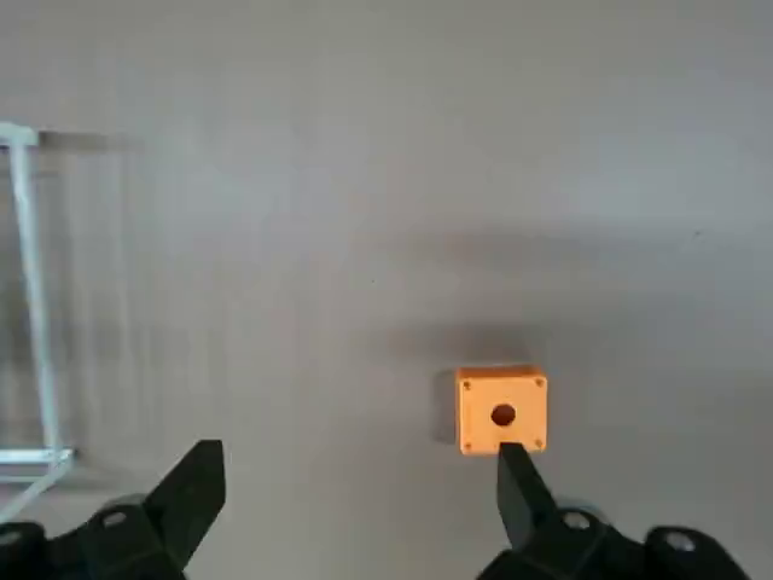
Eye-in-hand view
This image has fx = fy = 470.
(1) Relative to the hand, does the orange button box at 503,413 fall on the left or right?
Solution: right
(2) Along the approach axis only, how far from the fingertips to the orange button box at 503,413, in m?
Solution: 0.255 meters
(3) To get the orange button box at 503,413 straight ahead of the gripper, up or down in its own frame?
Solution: down
